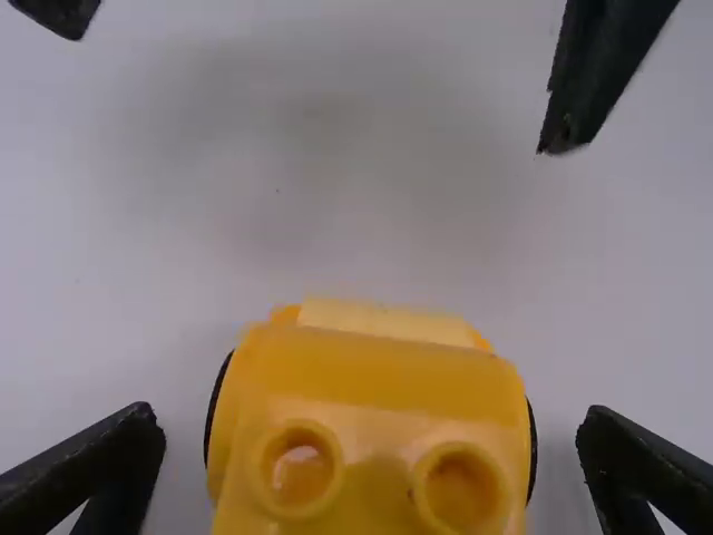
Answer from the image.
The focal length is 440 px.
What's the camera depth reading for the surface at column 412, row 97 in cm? 17.3
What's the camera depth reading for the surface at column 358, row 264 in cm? 12.9
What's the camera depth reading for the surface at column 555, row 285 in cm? 13.1
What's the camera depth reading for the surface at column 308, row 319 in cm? 9.1
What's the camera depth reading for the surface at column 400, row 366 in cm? 7.0
